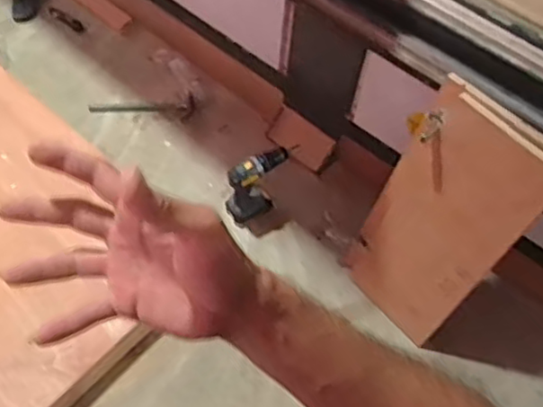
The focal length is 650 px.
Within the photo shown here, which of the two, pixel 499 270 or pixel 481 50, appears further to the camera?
pixel 499 270

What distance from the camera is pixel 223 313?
16.83 inches

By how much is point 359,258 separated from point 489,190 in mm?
414

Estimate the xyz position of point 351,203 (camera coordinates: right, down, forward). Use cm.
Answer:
(21.4, 0.0, 179.5)

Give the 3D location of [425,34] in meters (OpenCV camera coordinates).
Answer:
(0.294, -0.326, 1.296)

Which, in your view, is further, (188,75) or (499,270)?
(188,75)

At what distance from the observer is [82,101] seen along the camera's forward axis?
6.428 ft

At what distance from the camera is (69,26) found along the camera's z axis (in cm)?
210.6

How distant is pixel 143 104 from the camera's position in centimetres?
193.1

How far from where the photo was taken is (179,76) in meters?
1.985

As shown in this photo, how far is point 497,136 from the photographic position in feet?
4.018

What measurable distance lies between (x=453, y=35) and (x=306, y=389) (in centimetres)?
97.5

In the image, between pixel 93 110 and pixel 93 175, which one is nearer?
pixel 93 175

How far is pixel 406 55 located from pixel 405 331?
648mm

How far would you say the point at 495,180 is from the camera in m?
1.273

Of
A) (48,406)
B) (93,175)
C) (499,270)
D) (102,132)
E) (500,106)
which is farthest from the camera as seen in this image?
(102,132)

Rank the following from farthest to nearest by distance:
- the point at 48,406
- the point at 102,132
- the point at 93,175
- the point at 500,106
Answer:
1. the point at 102,132
2. the point at 48,406
3. the point at 500,106
4. the point at 93,175

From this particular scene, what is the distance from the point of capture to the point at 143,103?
76.06 inches

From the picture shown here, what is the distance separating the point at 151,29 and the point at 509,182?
1.247 m

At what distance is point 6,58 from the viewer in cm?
202.6

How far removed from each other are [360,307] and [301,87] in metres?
0.587

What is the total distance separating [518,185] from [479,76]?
213 mm

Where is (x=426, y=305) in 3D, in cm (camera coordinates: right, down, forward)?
(34.2, 22.8, 149.3)
